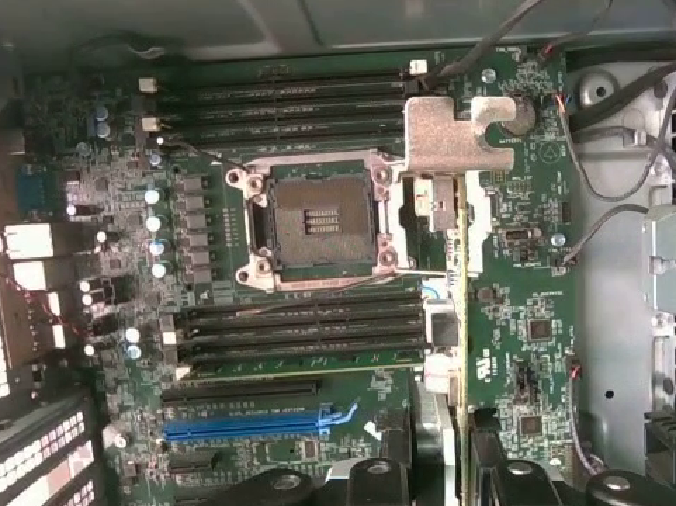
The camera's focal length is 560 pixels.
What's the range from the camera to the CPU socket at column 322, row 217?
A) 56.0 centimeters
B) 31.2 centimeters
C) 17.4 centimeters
B) 31.2 centimeters

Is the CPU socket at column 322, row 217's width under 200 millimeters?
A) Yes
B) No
A) Yes

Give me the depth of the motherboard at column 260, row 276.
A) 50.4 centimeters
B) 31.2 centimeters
B) 31.2 centimeters

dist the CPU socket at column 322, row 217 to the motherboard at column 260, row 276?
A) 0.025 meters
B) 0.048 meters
B) 0.048 meters

